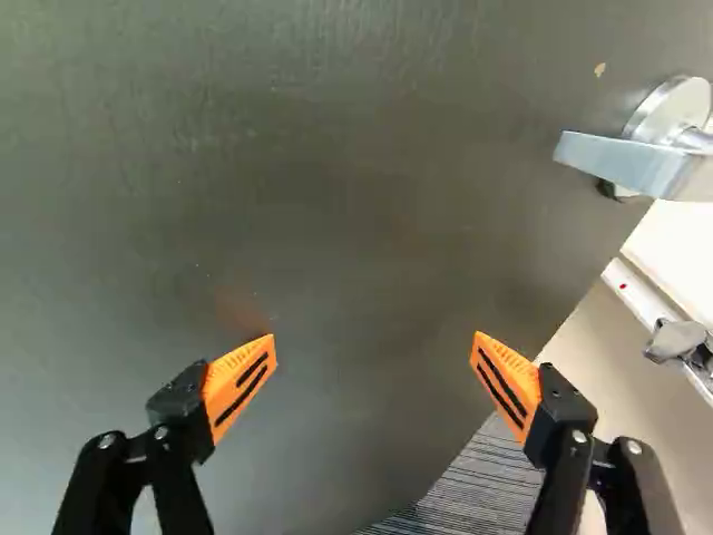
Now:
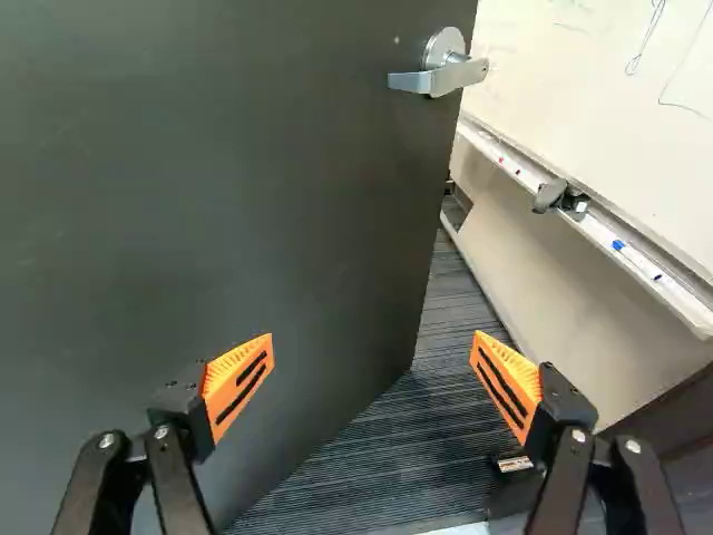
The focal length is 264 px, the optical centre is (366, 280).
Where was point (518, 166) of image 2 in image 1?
[625, 280]
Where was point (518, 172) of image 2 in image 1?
[624, 287]
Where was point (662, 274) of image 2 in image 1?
out of view
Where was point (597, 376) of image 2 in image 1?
out of view
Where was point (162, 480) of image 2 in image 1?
on the gripper
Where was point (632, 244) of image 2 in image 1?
out of view
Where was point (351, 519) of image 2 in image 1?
out of view
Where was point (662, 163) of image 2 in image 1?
out of view
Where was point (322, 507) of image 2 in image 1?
out of view
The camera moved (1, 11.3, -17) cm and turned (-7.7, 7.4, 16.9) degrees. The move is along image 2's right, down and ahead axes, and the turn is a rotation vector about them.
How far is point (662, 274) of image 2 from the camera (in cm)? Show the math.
Match in image 1: out of view, so can't triangulate
Estimated depth ≈ 51.7 cm
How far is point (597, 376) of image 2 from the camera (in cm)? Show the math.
Match in image 1: out of view, so can't triangulate
Estimated depth ≈ 83.7 cm
